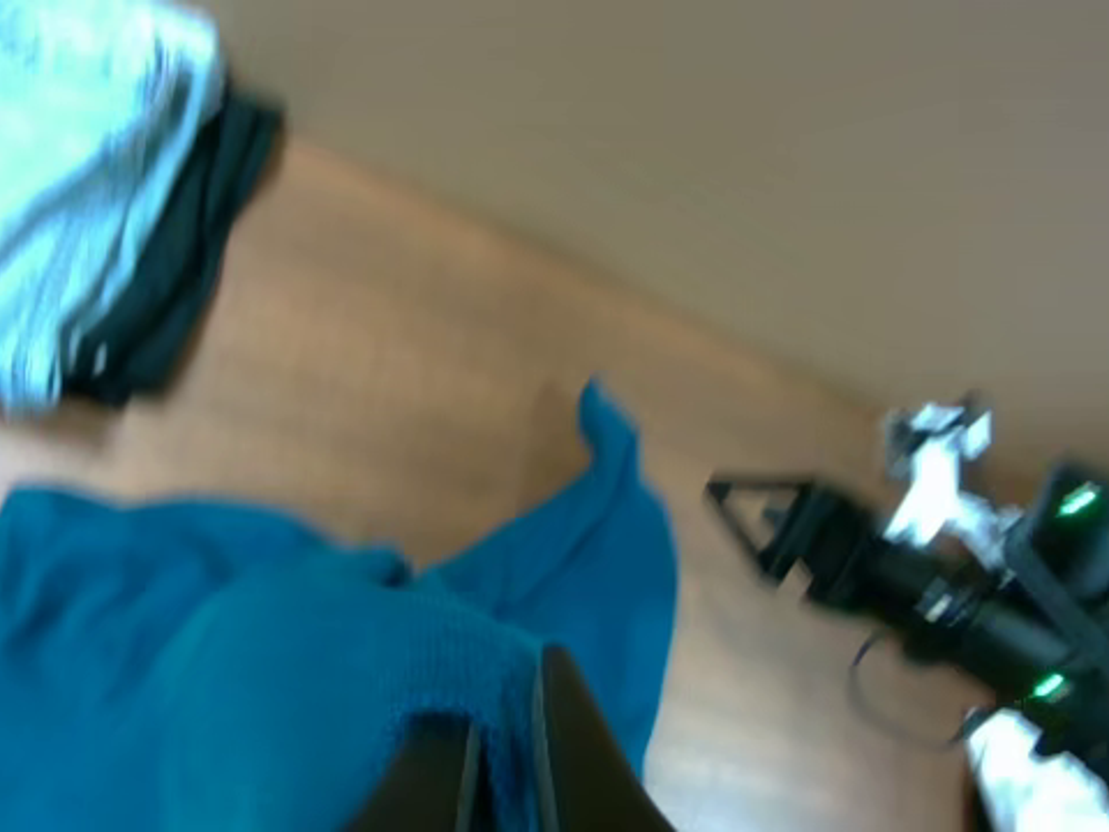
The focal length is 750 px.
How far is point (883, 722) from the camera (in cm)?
61.3
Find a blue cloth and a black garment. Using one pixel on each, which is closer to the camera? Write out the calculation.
Blue cloth: pixel (132, 729), depth ≈ 38.6 cm
Black garment: pixel (132, 345), depth ≈ 44.2 cm
Compare the depths: 38.6 < 44.2
Answer: blue cloth
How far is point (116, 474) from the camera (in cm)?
44.3
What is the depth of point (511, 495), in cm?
54.9
